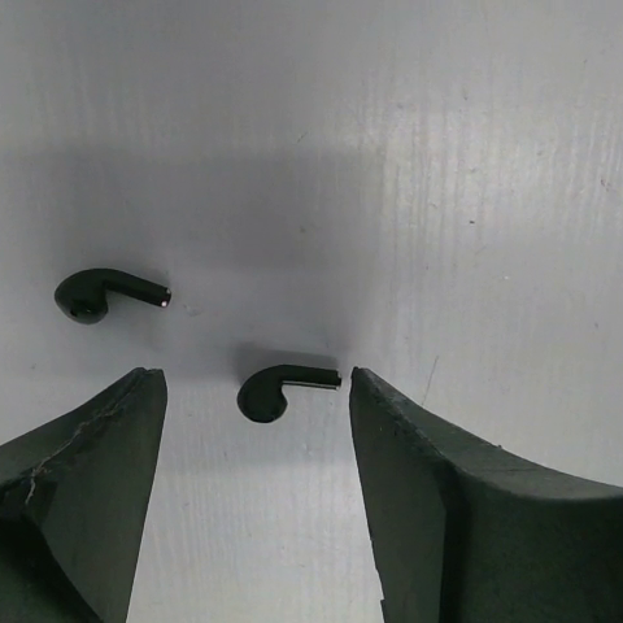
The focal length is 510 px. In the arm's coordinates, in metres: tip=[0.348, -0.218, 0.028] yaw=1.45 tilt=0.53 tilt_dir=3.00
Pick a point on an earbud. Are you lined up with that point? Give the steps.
Earbud: pixel (81, 295)
Where the gripper would land: (254, 362)
Error right in the picture ≈ -0.049 m
Error up in the picture ≈ 0.024 m
Picture right, in the arm's axes = (cos(yaw), sin(yaw)) = (cos(1.45), sin(1.45)) = (0.121, 0.993)
Picture up, in the arm's axes = (-sin(yaw), cos(yaw)) = (-0.993, 0.121)
Move = error right * picture right + error up * picture up = -0.049 * (0.121, 0.993) + 0.024 * (-0.993, 0.121) = (-0.030, -0.046) m
Target = tip + move = (0.348, -0.218) + (-0.030, -0.046) = (0.318, -0.264) m
Distance to move = sqrt((-0.030)^2 + (-0.046)^2) = 0.055 m
Lined up (within 0.02 m)? 0.055 >= 0.02, so no
